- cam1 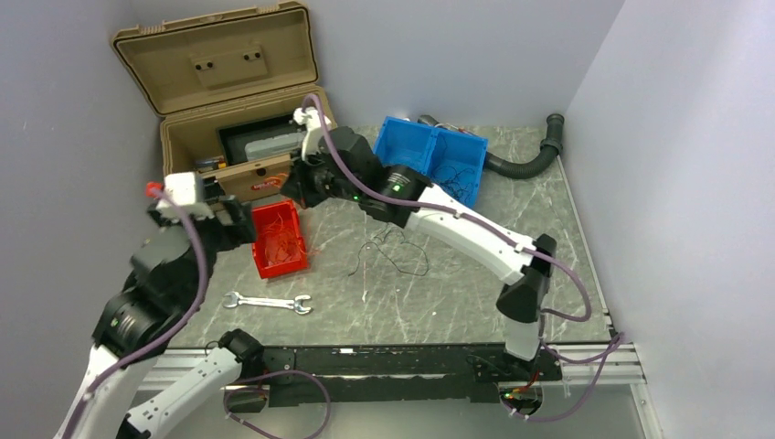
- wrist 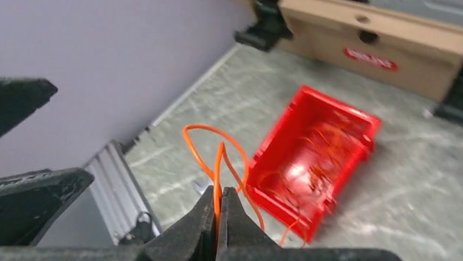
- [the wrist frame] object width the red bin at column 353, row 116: 12.0 cm.
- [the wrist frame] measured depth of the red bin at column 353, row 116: 40.7 cm.
